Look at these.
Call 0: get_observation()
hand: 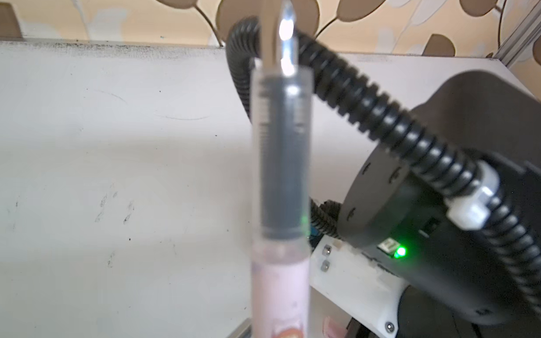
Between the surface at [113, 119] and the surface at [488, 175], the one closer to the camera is the surface at [488, 175].
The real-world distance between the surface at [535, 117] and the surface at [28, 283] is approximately 33.4 centimetres.
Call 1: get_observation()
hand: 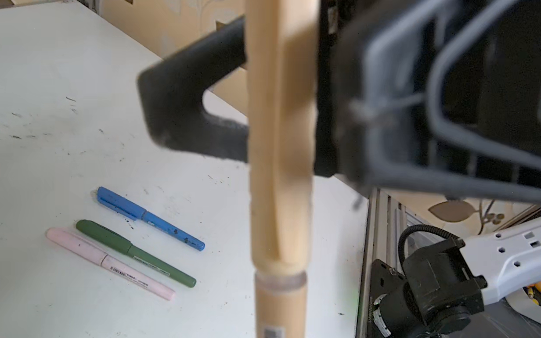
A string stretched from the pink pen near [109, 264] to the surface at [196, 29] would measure 50.1 centimetres.
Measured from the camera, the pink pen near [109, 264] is 30.4 centimetres away.
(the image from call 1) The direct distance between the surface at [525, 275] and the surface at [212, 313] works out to 34.0 centimetres.
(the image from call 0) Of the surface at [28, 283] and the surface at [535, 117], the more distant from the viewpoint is the surface at [28, 283].
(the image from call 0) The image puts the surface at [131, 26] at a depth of 47.0 centimetres.
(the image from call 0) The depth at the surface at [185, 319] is 24.4 centimetres.
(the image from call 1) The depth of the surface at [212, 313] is 31.8 centimetres.
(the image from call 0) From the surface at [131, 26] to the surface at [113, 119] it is 17.9 centimetres.
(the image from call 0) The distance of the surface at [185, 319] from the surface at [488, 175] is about 24.7 centimetres.
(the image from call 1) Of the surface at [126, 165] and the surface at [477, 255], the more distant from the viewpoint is the surface at [126, 165].
